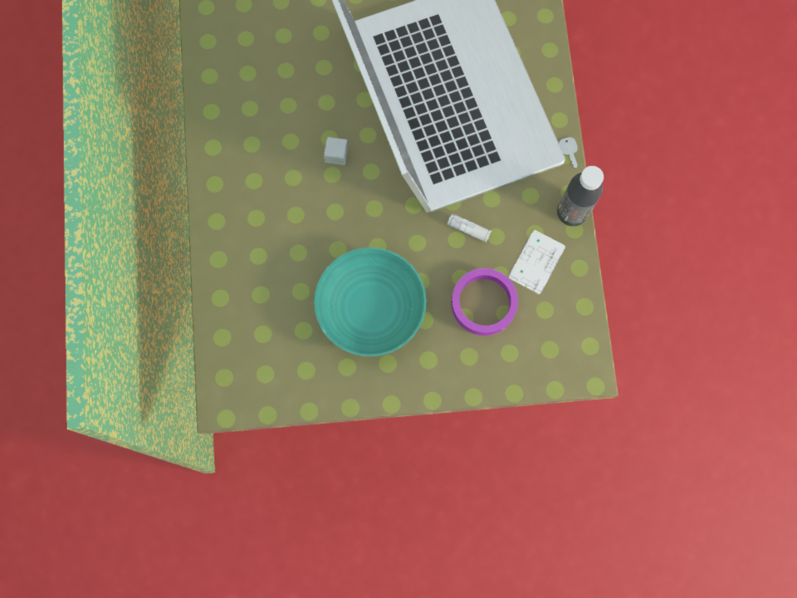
Please report the distance between the lens and the bowl at <370, 301>. Answer: I'd say 4.8 ft.
how far away is the block at <335, 150> from the camera in this shot Answer: It's roughly 4.9 ft from the lens.
Which is closer to the camera if you compare the spot at pixel <330, 303> and the spot at pixel <789, 367>? Answer: Going with the spot at pixel <330, 303>.
The spot at pixel <481, 12> or the spot at pixel <612, 279>, which one's closer? Answer: Closer: the spot at pixel <481, 12>
Is the gap between the camera and the bottle at <580, 196> smaller than 1.9 ft? Return a boolean. Answer: False
what depth is the spot at pixel <594, 151> at Answer: Estimated at 7.3 ft.
Next: depth of the spot at pixel <568, 15> minus depth of the spot at pixel <439, 200>. Answer: Estimated 2.7 ft.
How far is the bottle at <580, 196> from the block at <335, 150>? Answer: Looks like 1.2 ft.
